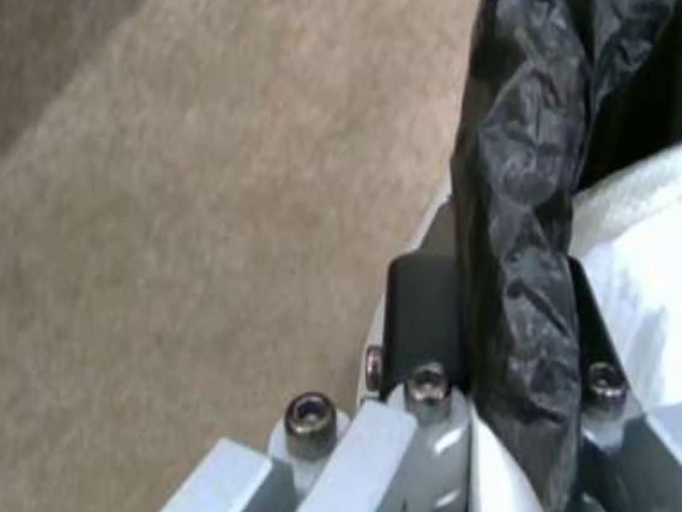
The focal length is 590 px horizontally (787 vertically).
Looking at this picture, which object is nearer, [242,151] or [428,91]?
[242,151]

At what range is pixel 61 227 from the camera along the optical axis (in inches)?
16.53

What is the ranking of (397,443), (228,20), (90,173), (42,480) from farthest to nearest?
(228,20)
(90,173)
(42,480)
(397,443)

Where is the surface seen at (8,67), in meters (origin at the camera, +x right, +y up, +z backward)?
(-0.234, 0.101, -0.448)

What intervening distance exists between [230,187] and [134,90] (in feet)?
0.298

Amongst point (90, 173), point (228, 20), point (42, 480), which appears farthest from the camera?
point (228, 20)

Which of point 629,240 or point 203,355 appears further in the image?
point 203,355

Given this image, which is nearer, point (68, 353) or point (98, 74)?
point (68, 353)

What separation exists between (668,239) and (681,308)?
14mm

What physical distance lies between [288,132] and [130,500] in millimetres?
223

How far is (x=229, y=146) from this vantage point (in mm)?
456

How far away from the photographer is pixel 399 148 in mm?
483

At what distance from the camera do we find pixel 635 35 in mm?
124

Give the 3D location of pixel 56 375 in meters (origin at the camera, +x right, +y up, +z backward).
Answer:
(-0.175, -0.056, -0.391)

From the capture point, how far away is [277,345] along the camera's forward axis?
0.416 meters

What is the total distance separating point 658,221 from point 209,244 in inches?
13.26

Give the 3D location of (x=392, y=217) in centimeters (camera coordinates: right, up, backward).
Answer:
(4.2, 2.3, -46.0)

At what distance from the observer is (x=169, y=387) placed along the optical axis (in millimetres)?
398

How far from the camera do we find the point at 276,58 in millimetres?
487

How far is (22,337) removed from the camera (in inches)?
15.57

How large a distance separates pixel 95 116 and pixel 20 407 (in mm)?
158

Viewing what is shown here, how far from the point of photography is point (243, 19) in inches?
19.40

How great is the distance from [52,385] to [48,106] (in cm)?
15.3
